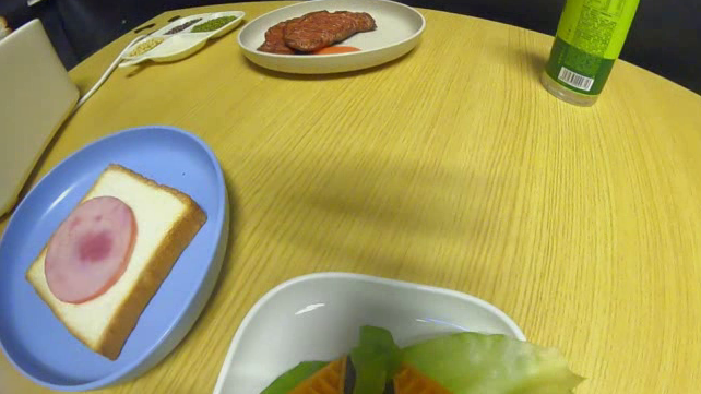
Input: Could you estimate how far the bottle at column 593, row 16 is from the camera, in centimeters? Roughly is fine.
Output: Around 20 centimeters
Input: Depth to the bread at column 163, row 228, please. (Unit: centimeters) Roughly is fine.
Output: Around 18 centimeters
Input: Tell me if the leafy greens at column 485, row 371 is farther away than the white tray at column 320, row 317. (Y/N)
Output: N
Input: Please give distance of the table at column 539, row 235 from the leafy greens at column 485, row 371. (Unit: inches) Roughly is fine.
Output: Around 4 inches
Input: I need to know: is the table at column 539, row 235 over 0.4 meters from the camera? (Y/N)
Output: N
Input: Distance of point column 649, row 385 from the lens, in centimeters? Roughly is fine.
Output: Around 11 centimeters
